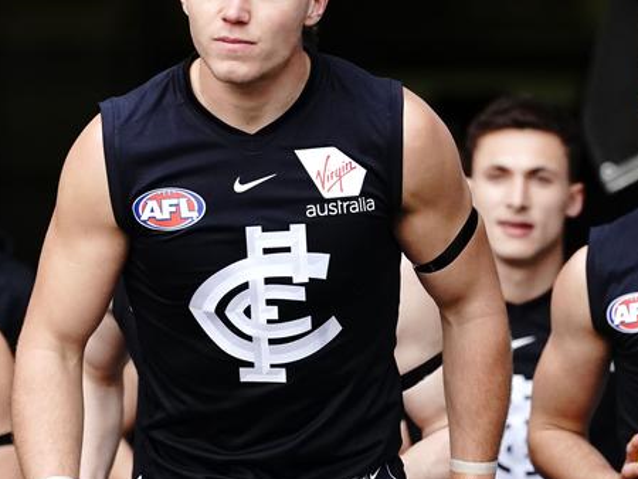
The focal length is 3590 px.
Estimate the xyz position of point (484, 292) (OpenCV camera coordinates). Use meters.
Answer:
(0.38, 0.12, 8.18)

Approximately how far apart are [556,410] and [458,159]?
1.80m

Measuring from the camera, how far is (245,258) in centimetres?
775

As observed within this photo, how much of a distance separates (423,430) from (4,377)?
5.31ft

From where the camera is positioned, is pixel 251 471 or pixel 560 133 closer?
pixel 251 471

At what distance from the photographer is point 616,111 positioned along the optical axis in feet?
43.1

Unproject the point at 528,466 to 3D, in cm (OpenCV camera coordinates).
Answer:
(65, 70, 1110)

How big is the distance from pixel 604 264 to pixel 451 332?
129cm

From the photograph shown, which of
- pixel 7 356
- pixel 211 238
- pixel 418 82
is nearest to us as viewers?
pixel 211 238

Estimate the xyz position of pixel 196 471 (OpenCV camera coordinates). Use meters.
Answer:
(-0.28, 0.53, 8.16)

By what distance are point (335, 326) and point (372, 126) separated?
46 centimetres

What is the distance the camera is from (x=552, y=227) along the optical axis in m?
11.6

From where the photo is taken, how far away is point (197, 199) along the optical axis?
7.72 metres

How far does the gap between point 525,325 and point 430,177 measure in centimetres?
361

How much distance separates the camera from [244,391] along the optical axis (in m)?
7.93

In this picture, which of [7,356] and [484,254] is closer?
[484,254]

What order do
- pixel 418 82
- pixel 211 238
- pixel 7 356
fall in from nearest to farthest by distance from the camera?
pixel 211 238
pixel 7 356
pixel 418 82

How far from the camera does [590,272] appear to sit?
946 cm

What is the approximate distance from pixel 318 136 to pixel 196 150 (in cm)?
27

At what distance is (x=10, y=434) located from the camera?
11090mm

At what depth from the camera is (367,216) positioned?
25.5ft

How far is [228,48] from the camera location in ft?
24.7
